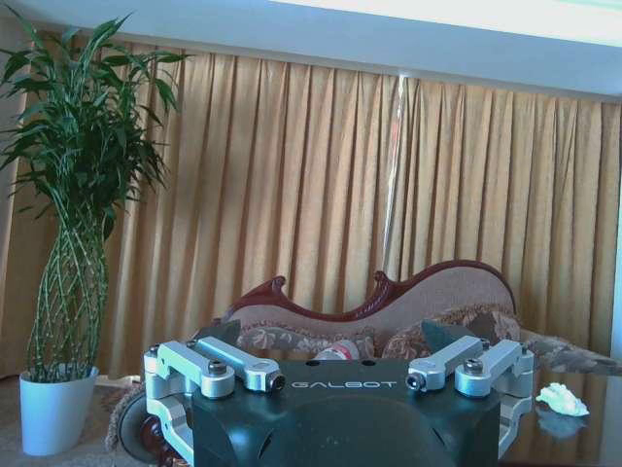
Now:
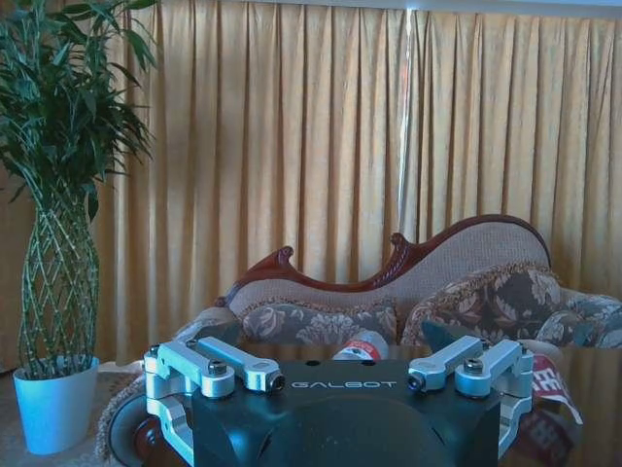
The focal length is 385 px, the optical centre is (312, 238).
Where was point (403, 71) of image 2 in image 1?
[394, 127]
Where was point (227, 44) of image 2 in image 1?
[240, 93]
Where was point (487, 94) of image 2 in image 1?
[467, 153]
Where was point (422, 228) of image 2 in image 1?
[404, 268]
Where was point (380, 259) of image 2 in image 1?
[364, 293]
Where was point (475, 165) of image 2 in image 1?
[454, 215]
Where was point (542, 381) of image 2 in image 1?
hidden
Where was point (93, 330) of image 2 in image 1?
[97, 340]
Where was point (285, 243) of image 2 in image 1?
[278, 273]
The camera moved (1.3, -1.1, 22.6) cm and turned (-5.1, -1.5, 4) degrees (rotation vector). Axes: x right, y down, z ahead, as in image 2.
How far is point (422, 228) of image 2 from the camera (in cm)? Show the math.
Match in image 1: (404, 268)
Lens distortion: small
With the camera's turn undone = (404, 268) rotated by (5.1, 1.5, -4) degrees = (415, 227)
Shift in x = 415 − 422 = -7 px, too small to triangulate
Estimated depth ≈ 250.0 cm
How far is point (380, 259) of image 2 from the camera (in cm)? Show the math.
Match in image 1: (364, 293)
Lens distortion: small
With the camera's turn undone = (364, 293) rotated by (5.1, 1.5, -4) degrees = (376, 254)
Shift in y = 254 − 259 = -5 px, too small to triangulate
Estimated depth ≈ 245.2 cm
